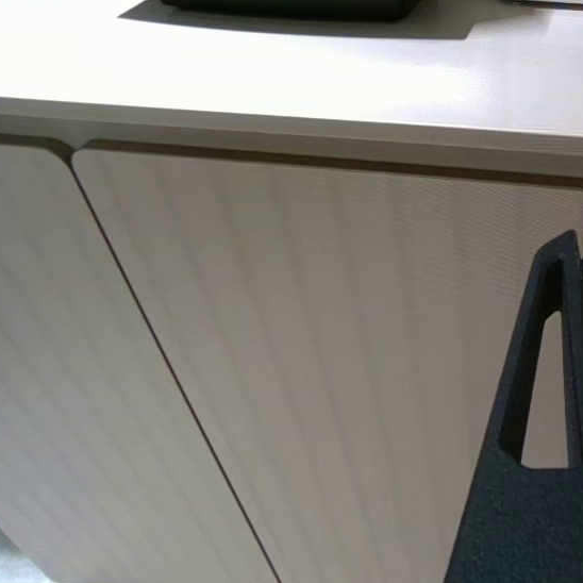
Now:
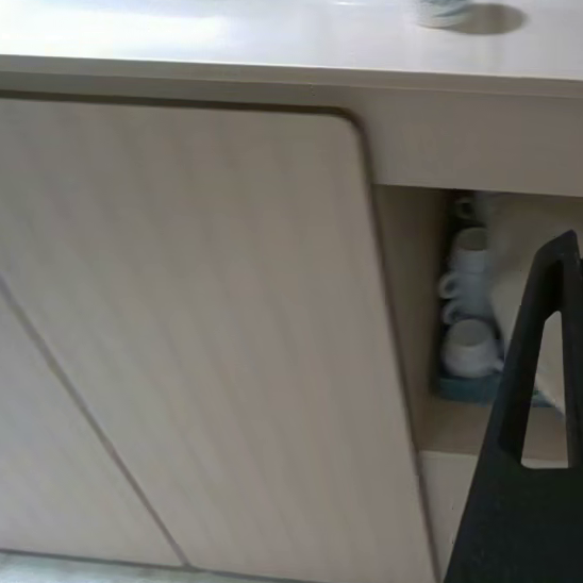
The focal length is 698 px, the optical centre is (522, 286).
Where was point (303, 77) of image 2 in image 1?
[570, 147]
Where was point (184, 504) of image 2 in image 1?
[311, 565]
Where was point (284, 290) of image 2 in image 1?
[484, 369]
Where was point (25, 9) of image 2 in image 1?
[216, 50]
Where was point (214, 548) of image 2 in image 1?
out of view
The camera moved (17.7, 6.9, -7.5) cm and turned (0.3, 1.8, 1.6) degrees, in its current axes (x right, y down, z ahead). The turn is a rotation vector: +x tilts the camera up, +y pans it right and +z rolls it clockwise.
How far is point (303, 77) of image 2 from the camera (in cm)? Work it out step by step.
Match in image 1: (570, 147)
Lens distortion: small
With the camera's turn undone = (570, 147) rotated by (-0.3, -1.8, -1.6) degrees = (544, 150)
Shift in x = 544 − 303 = 241 px
Pixels from centre = 544 − 522 = 22 px
Depth = (focal length × move right − pixels from centre × move ahead) ÷ shift = (698 × 17.7 − 22 × (-7.5)) ÷ 241 = (12354.6 − (-165)) ÷ 241 = 12519.6 ÷ 241 = 51.9 cm
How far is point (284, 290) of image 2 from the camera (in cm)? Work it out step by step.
Match in image 1: (484, 369)
Lens distortion: small
With the camera's turn undone = (484, 369) rotated by (-0.3, -1.8, -1.6) degrees = (464, 374)
Shift in x = 464 − 284 = 180 px
Pixels from centre = 464 − 522 = -58 px
Depth = (focal length × move right − pixels from centre × move ahead) ÷ shift = (698 × 17.7 − (-58) × (-7.5)) ÷ 180 = (12354.6 − 435) ÷ 180 = 11919.6 ÷ 180 = 66.2 cm
